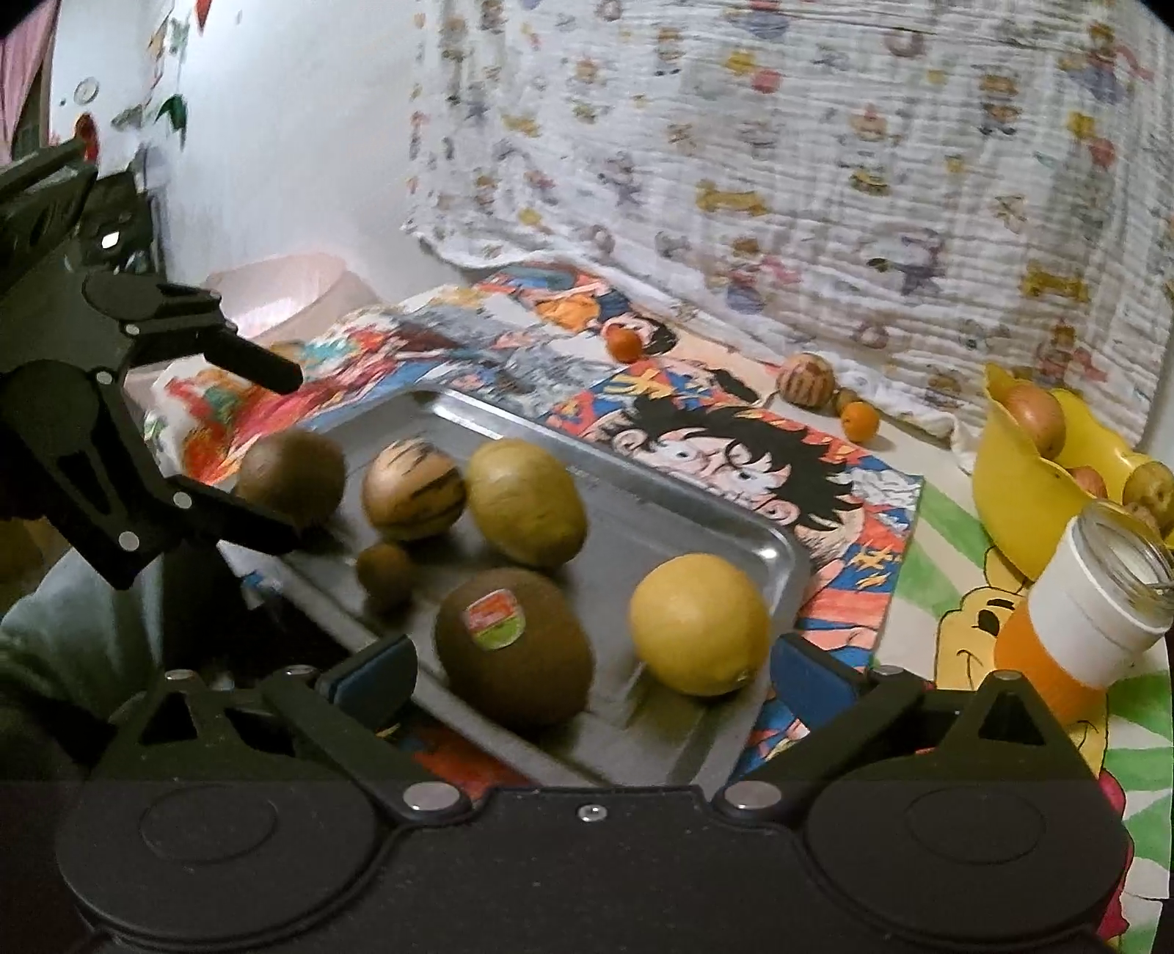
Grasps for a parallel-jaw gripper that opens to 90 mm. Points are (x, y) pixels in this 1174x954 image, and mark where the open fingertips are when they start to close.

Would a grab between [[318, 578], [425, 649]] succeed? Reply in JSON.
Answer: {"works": false, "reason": "slips"}

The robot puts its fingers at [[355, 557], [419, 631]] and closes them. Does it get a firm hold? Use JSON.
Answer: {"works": true}

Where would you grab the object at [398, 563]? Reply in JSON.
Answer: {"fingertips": [[340, 601], [436, 580]]}

